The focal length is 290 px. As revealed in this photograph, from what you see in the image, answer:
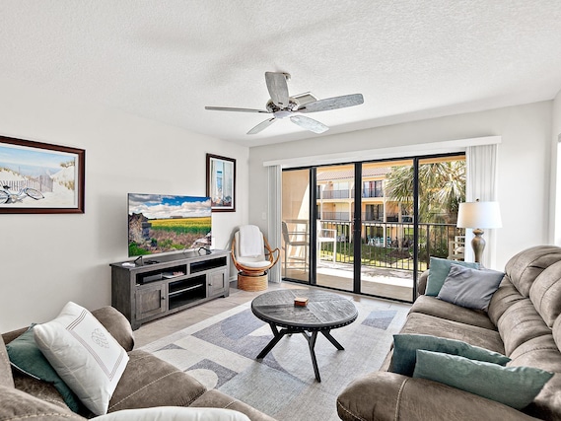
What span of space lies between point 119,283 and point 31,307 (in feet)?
2.59

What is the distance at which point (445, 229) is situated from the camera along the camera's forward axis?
397 cm

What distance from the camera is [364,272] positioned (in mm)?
4591

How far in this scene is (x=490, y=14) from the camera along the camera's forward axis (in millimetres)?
1807

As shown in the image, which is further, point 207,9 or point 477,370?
point 207,9

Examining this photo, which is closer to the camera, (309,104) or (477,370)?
(477,370)

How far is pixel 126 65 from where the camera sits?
2327 millimetres

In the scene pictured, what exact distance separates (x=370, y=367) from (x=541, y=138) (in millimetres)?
3045

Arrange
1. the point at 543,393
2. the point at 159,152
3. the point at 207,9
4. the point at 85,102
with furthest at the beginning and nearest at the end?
the point at 159,152
the point at 85,102
the point at 207,9
the point at 543,393

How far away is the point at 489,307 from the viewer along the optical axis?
2.41 m

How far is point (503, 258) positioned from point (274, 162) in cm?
343

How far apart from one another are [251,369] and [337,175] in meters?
3.29

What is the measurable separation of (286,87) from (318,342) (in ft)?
7.69

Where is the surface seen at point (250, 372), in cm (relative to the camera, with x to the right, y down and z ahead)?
(-24, 129, 231)

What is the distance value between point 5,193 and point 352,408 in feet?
10.6

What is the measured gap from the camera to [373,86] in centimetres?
282

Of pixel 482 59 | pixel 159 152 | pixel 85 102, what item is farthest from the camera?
pixel 159 152

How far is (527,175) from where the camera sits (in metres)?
3.34

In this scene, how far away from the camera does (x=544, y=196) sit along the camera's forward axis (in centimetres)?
327

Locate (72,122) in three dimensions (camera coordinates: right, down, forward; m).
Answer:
(-2.23, -0.94, 3.00)

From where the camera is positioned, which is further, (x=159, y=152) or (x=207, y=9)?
(x=159, y=152)

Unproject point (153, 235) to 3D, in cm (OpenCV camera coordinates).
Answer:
(-157, 30, 349)

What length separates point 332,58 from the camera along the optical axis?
2.29 m
